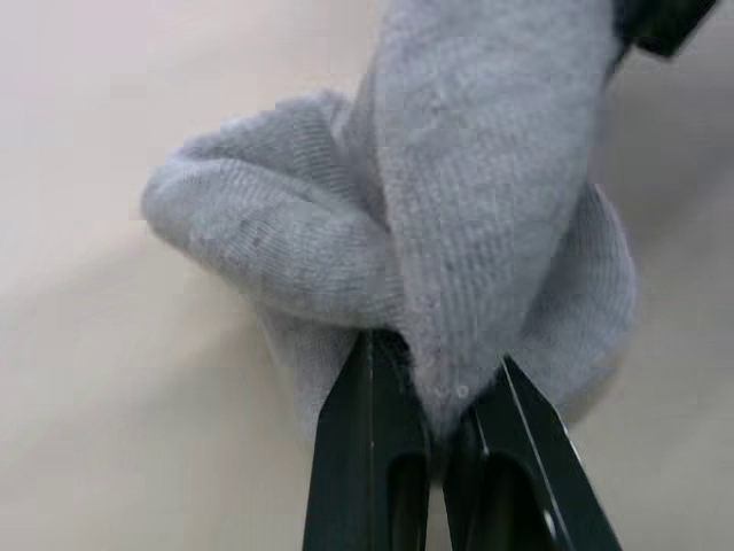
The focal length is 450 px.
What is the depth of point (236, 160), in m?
0.08
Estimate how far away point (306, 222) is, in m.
0.07
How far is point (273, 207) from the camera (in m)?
0.08
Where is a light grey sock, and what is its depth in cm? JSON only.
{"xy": [429, 211], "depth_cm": 6.0}
